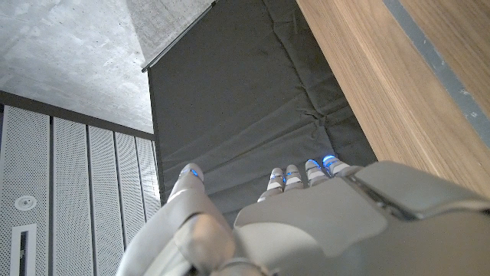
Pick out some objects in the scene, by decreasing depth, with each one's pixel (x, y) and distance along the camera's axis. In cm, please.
- white perforated panel: [149, 184], 168.8 cm
- white perforated panel: [132, 211], 145.4 cm
- white perforated panel: [109, 243], 122.0 cm
- white perforated panel: [72, 249], 103.3 cm
- black fabric backdrop: [249, 91], 70.3 cm
- wooden panel: [405, 113], 26.6 cm

